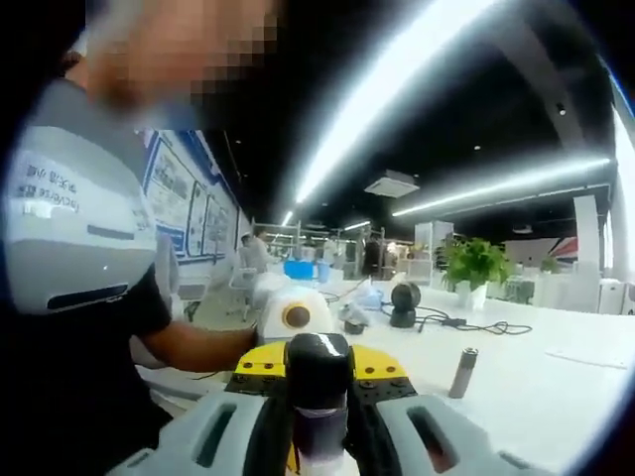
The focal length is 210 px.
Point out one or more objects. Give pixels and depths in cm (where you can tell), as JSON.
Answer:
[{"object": "table", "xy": [536, 387]}, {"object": "potted plant", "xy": [471, 268], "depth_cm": 71.0}, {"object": "small silver cylinder", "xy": [462, 372], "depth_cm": 21.2}, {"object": "cable", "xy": [455, 322]}, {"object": "cap", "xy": [317, 365], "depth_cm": 8.8}]

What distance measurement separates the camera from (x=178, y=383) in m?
0.270

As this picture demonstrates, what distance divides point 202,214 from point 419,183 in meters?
4.075

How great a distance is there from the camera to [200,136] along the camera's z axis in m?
2.186

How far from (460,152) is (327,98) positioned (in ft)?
7.251

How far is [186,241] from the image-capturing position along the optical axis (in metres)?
2.319

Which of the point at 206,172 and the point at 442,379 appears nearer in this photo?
the point at 442,379

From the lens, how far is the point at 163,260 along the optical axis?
94.3 cm

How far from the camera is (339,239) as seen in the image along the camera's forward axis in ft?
17.934

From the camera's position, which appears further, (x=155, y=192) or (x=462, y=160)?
(x=462, y=160)

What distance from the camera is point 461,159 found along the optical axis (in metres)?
2.792

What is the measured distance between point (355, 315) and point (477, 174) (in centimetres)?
397.5

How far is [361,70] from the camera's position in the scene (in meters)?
1.559

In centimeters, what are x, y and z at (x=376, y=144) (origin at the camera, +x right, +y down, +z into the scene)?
(77.7, -156.6, 297.8)

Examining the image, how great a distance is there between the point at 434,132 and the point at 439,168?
41.33 inches

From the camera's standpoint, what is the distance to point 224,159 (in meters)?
3.351

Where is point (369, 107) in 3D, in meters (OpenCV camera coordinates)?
(0.472, -1.516, 1.945)

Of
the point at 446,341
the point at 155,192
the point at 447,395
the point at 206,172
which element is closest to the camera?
the point at 447,395
